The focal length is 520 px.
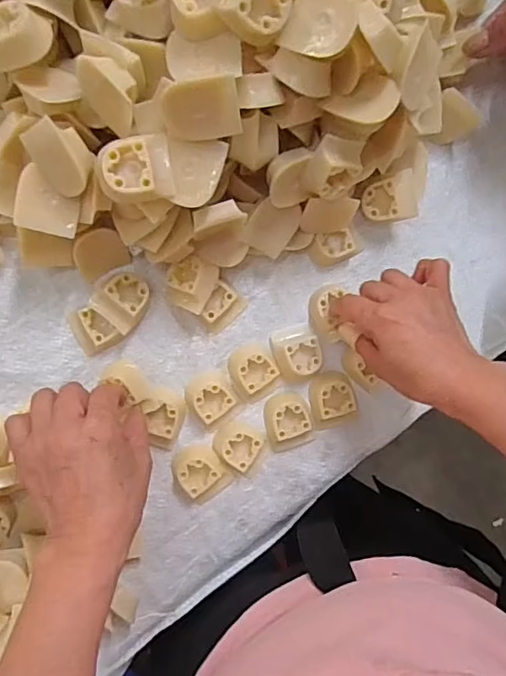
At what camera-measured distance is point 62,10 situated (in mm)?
340

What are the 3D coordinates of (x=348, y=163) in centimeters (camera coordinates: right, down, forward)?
(6.6, -12.0, 36.1)

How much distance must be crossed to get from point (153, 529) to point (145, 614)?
0.071 m

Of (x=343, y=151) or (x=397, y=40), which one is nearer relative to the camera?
(x=397, y=40)

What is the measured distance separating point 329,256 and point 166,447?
0.209 m

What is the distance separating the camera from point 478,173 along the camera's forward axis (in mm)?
459

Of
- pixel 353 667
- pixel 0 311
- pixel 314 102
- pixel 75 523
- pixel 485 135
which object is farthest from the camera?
pixel 485 135

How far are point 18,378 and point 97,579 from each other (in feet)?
0.611

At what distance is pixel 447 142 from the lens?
0.451 m

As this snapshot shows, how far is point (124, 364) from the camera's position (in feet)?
1.296

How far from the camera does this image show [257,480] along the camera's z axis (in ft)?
1.460

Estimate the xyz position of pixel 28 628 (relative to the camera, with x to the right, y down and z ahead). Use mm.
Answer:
(-123, 159, 284)

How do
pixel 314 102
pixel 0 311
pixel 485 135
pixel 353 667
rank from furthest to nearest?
pixel 485 135
pixel 0 311
pixel 314 102
pixel 353 667

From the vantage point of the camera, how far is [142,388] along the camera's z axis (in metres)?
0.395

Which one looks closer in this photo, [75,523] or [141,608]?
[75,523]

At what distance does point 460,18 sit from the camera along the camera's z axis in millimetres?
442

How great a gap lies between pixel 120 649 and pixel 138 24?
0.468 metres

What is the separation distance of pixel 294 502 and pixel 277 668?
18.6 cm

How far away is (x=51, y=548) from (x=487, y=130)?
470mm

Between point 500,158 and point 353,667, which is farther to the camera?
point 500,158

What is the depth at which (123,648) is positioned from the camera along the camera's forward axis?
1.407 ft

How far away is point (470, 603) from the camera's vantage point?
0.313 m

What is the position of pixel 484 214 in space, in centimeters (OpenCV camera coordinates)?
(20.4, -10.9, 46.0)
